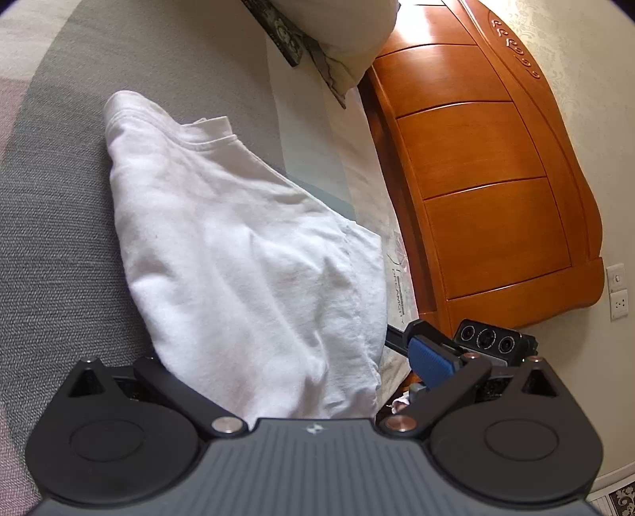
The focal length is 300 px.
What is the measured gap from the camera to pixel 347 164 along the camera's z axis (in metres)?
0.454

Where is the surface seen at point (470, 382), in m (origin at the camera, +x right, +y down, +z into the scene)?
(0.046, 0.033, 0.074)

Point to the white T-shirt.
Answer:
(246, 254)

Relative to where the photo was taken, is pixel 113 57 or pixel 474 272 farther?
pixel 474 272

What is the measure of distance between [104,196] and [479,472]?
6.66 inches

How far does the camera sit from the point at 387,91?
74.6 centimetres

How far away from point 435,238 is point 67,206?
0.713 metres

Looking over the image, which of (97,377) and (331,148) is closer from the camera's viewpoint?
(97,377)

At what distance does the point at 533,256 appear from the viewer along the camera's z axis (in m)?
0.591

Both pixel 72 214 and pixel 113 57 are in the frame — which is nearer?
pixel 72 214

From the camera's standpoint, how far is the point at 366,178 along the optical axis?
1.739ft

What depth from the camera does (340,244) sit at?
21.7cm

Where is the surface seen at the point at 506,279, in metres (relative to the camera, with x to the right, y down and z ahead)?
(0.461, 0.024, 0.608)

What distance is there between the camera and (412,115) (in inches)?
28.15

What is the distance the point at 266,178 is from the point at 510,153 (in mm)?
756

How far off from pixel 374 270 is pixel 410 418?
0.189 m

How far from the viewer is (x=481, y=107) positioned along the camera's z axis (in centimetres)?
64.6

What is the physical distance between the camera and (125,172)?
0.310 ft
